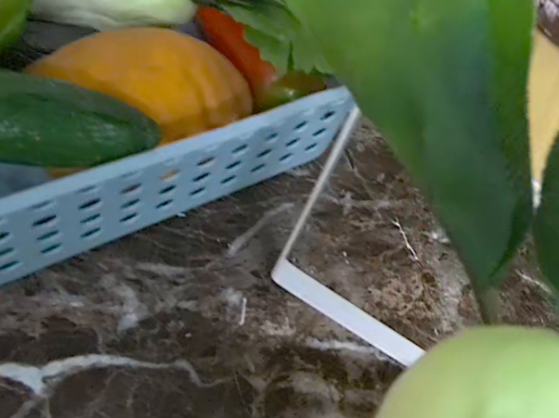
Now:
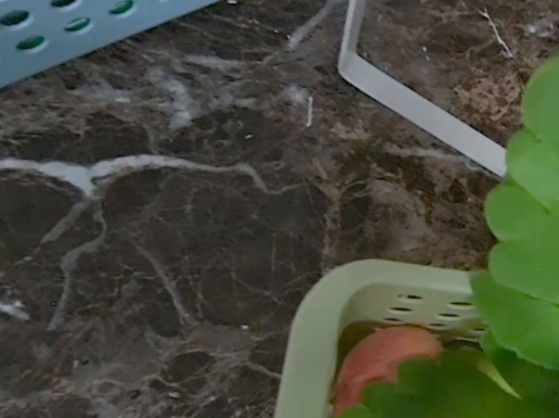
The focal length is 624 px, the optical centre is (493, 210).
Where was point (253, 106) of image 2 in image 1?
[193, 307]
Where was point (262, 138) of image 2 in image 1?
[200, 336]
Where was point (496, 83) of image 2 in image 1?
[403, 283]
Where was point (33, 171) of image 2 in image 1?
out of view
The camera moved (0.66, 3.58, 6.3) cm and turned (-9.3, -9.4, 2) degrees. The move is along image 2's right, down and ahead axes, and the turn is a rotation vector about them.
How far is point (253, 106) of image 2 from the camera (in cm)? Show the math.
In image 1: (193, 307)
Lens distortion: small, but non-square pixels can throw off triangulation
Depth ≈ 24.6 cm
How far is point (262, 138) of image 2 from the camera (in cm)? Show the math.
In image 1: (200, 336)
Lens distortion: small, but non-square pixels can throw off triangulation
Depth ≈ 24.3 cm
